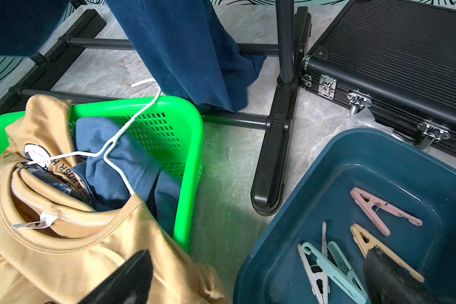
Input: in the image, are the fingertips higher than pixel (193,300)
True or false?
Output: True
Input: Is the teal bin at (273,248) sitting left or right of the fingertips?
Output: Right
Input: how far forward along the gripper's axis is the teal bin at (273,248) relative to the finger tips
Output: Around 10.7 centimeters
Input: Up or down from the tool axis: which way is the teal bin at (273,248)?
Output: Down
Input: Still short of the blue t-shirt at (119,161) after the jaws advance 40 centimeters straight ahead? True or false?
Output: False
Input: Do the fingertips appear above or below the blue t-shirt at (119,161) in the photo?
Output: Below
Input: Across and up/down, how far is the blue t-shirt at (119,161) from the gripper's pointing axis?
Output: Left by 16.5 centimeters, down by 5.4 centimeters
